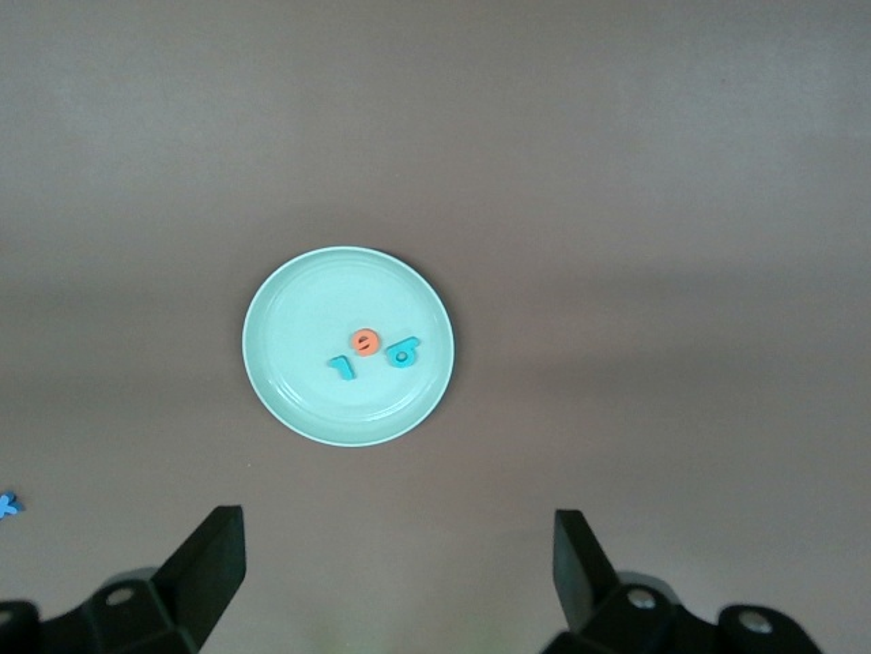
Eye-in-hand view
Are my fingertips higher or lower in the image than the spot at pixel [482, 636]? higher
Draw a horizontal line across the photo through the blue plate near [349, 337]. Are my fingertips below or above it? below
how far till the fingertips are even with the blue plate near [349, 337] ~356 millimeters
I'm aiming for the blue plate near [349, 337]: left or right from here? left
